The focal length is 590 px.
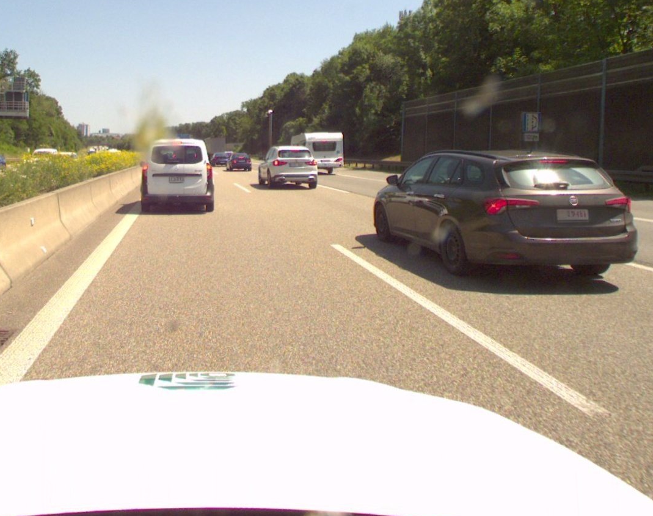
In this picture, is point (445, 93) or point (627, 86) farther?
point (445, 93)

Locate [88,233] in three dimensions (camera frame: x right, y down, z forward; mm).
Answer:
(-4337, -364, 10269)

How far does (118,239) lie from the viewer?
9623 millimetres

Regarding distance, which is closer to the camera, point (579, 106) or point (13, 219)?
point (13, 219)

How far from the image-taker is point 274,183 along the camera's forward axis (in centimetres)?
2266

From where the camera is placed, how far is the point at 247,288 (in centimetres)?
658

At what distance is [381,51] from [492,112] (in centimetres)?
4405

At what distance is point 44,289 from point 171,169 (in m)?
7.45

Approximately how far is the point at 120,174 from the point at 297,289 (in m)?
13.9

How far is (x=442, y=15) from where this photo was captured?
45048 mm

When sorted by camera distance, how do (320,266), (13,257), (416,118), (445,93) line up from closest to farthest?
(13,257), (320,266), (416,118), (445,93)

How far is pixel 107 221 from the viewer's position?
1203cm

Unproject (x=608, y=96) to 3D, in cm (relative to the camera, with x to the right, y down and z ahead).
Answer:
(999, -602, 2439)

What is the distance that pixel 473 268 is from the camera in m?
7.36

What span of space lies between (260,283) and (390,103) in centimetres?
6112

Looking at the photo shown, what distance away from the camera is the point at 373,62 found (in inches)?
2950

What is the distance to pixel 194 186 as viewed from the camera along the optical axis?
13311 millimetres

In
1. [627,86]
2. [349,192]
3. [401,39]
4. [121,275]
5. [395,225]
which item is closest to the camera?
[121,275]

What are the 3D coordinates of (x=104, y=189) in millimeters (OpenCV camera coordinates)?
(-5849, -1647, 14732)

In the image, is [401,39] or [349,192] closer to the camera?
[349,192]

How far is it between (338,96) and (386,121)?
13.9 meters

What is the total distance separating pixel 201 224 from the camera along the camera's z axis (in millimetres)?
11928

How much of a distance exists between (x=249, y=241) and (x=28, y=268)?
13.0 feet
